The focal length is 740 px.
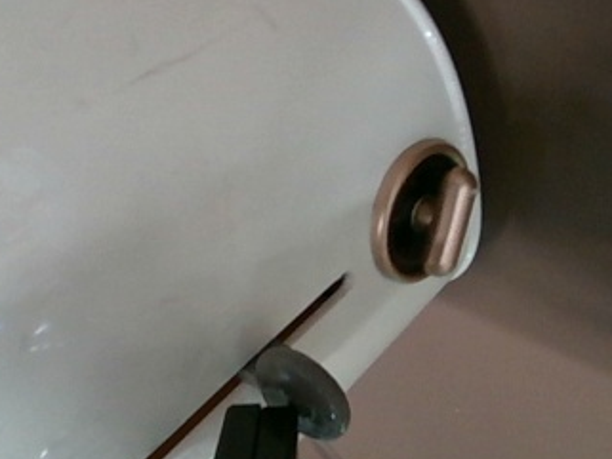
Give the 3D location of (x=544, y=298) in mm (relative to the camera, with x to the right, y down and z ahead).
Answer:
(82, 23, 254)

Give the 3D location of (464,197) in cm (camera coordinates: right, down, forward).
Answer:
(4.1, -0.9, 18.8)

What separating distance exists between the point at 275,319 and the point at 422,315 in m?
0.158

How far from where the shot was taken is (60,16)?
18.7cm

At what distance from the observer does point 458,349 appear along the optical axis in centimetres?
31.5

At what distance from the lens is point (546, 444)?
0.312 metres

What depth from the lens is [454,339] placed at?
0.312 meters

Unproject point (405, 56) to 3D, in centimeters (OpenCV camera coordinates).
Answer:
(2.5, -4.4, 18.4)

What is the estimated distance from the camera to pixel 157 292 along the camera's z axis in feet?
0.491

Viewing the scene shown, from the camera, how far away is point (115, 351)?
0.480 feet

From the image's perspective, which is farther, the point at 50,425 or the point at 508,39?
the point at 508,39

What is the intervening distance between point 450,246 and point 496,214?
58mm

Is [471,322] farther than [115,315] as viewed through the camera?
Yes

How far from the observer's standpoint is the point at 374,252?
0.189 metres

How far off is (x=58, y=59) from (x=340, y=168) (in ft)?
0.233

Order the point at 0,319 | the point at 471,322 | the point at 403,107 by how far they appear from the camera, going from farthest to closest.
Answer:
the point at 471,322, the point at 403,107, the point at 0,319

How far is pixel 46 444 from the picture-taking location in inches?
5.65

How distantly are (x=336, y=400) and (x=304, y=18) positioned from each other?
8.9 cm

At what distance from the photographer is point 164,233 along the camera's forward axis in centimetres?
15.0

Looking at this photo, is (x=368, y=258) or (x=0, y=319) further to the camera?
(x=368, y=258)

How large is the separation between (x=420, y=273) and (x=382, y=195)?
1.10 inches

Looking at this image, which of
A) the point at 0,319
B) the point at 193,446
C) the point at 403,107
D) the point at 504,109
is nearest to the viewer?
the point at 0,319

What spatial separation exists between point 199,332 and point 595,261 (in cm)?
13.1
